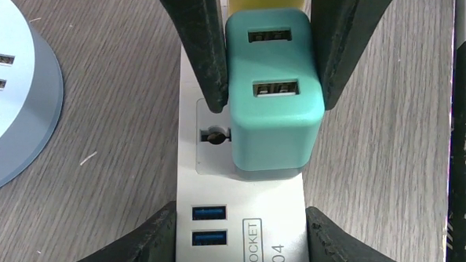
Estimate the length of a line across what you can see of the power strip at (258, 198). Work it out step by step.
Physical size ≈ 4.7 cm
Edge pixels: (177, 198), (303, 198)
Size in the image = 303 − 177 = 126 px
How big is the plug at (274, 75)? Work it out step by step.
Physical size ≈ 5.0 cm
Edge pixels: (271, 9), (280, 169)
Size in the image = √((280 − 271)² + (169 − 9)²) = 160 px
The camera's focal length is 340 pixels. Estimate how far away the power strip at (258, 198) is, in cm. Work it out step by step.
Distance from the camera = focal length × physical size / size in the image = 340 × 4.7 / 126 = 12.7 cm
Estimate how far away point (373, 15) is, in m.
0.07
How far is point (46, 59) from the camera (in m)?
0.16
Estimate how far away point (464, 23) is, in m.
0.20
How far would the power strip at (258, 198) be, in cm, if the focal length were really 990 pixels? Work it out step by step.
Distance from the camera = focal length × physical size / size in the image = 990 × 4.7 / 126 = 36.9 cm
